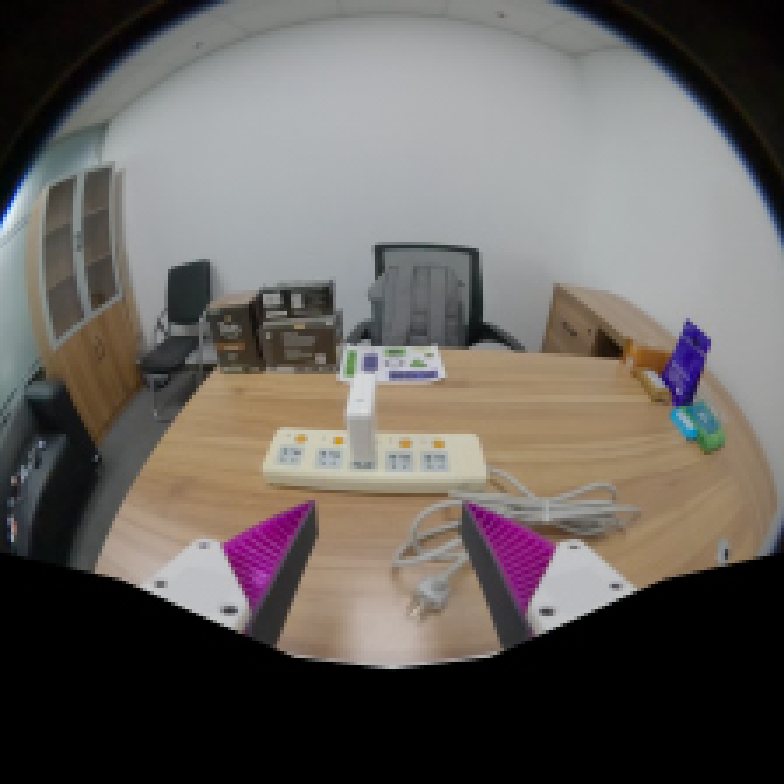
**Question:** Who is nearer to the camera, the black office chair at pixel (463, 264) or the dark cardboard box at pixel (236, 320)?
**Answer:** The dark cardboard box.

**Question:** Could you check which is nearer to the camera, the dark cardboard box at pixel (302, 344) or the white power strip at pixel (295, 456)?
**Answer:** The white power strip.

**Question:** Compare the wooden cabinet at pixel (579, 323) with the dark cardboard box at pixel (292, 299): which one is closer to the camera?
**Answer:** The dark cardboard box.

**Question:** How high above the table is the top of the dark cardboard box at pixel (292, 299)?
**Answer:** Roughly 167 millimetres.

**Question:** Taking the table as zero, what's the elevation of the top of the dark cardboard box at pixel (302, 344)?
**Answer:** Roughly 96 millimetres.

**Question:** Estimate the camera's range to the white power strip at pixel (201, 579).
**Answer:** Roughly 66 millimetres.

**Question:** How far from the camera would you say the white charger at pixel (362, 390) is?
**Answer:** Roughly 327 millimetres.

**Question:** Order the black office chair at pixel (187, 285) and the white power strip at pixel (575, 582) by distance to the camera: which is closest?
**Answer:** The white power strip.

